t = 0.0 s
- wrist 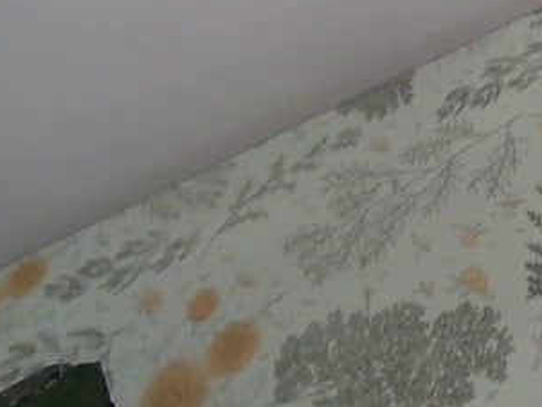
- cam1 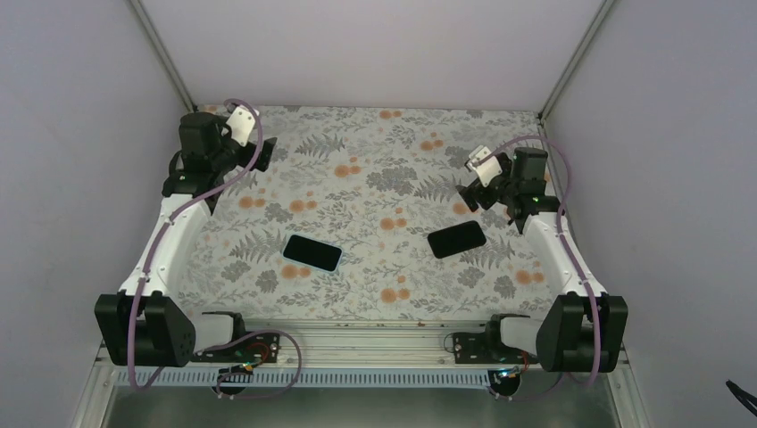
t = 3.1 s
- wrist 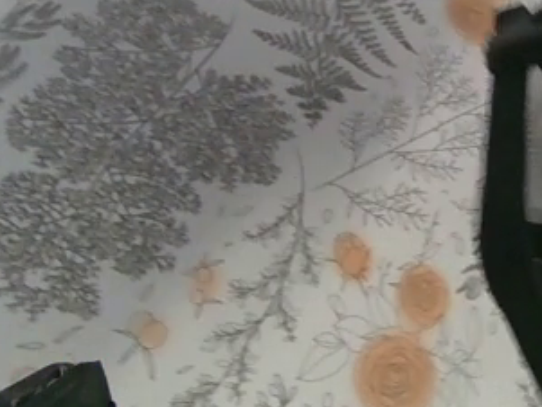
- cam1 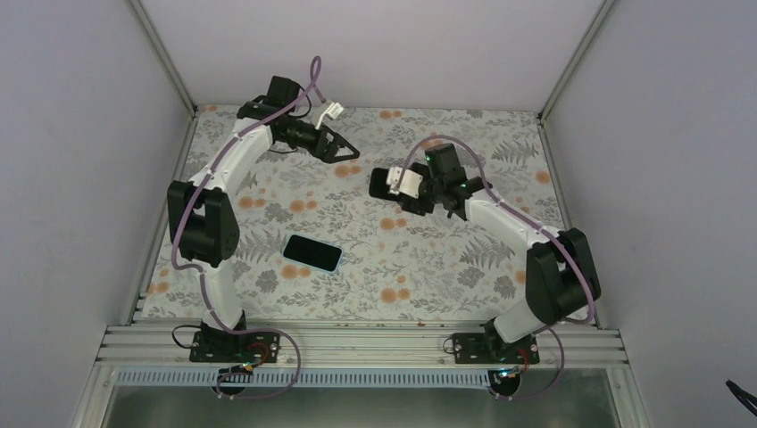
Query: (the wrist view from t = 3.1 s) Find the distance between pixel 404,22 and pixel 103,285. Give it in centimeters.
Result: 20.8 centimeters.
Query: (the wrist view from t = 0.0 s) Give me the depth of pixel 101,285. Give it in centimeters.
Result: 53.4 centimeters.
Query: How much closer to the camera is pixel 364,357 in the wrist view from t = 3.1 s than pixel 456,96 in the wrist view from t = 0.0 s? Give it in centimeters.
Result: 15.1 centimeters.
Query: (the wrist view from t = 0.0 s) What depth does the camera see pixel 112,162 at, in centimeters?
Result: 55.2 centimeters.
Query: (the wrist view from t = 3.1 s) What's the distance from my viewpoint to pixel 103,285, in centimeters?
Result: 31.7 centimeters.
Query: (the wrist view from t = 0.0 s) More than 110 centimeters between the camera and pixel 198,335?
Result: No.
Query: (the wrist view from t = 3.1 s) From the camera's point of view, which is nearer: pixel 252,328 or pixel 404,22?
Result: Pixel 252,328.
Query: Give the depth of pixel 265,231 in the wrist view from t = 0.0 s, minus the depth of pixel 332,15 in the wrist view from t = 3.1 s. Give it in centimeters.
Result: 10.2 centimeters.
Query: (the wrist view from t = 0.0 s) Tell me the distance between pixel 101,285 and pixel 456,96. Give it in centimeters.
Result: 25.4 centimeters.
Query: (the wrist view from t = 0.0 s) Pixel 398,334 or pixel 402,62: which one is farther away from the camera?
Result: Pixel 402,62.
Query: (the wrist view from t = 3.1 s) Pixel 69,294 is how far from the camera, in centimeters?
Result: 31.2 centimeters.
